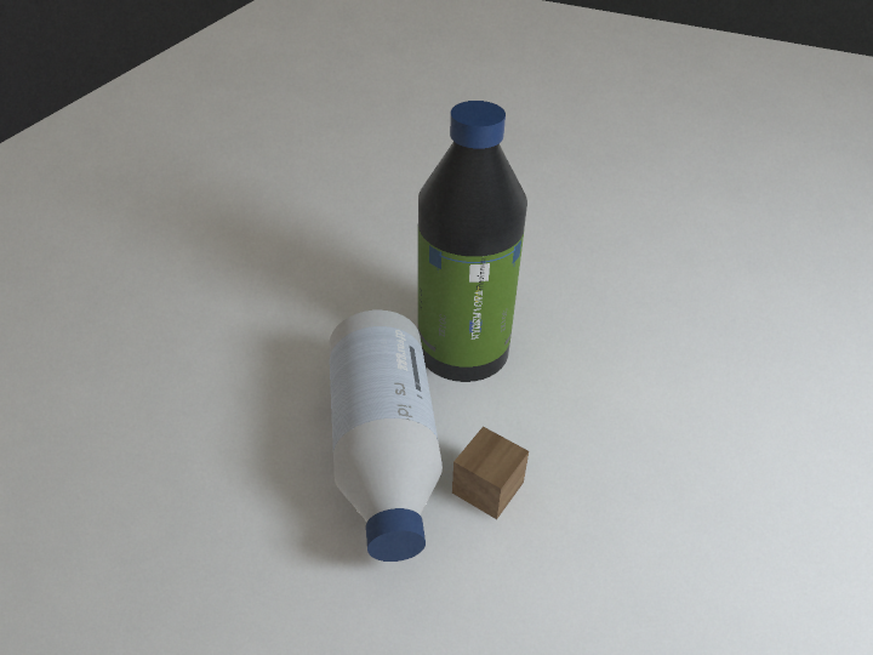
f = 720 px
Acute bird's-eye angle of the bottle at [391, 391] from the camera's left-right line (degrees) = 82
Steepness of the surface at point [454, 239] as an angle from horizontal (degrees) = 90
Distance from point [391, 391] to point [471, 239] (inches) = 3.8
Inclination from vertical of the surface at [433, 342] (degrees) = 0
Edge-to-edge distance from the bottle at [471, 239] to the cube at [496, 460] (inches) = 2.5
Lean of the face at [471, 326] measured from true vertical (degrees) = 0
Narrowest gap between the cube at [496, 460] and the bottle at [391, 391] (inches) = 0.3
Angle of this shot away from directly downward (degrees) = 46
